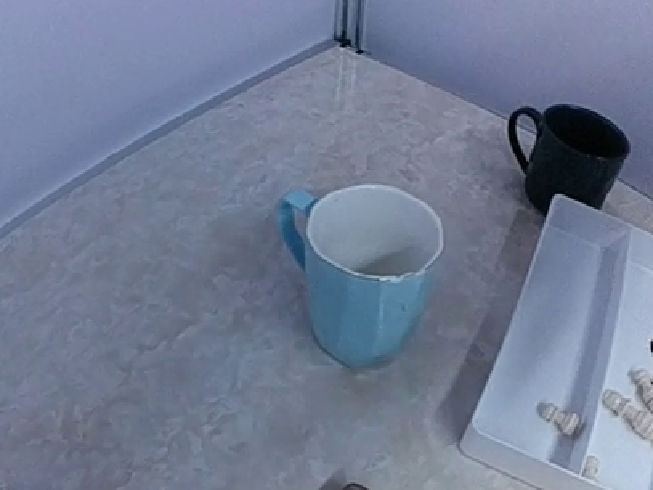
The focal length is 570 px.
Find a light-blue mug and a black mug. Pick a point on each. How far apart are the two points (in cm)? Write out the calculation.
Light-blue mug: at (368, 254), depth ≈ 38.9 cm
Black mug: at (563, 155), depth ≈ 45.5 cm
Difference across the image ≈ 21.1 cm
Depth difference = 45.5 − 38.9 = 6.6 cm
Distance = √(difference across the image² + depth difference²) = √(21.1² + 6.6²) = 22.1 cm
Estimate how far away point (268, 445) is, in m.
0.37
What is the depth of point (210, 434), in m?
0.37
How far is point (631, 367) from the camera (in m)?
0.40
